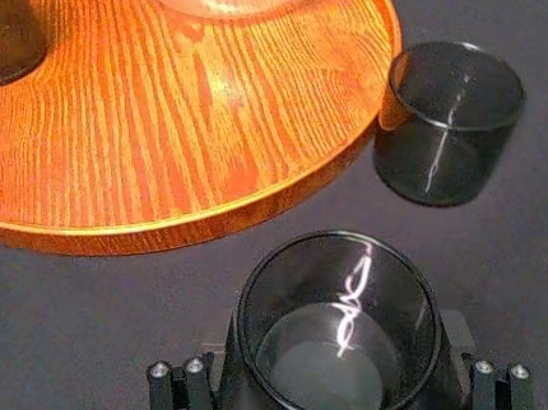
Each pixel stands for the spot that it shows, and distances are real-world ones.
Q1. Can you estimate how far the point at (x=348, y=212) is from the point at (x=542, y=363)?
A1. Around 0.109 m

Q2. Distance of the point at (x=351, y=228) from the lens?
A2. Around 0.248 m

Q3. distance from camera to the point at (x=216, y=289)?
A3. Around 0.230 m

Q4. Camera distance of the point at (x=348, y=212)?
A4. Around 0.253 m

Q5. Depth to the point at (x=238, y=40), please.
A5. Around 0.335 m

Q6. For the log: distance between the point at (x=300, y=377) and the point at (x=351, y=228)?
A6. Around 0.082 m

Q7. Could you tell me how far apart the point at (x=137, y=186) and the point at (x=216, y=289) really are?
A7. Around 0.072 m

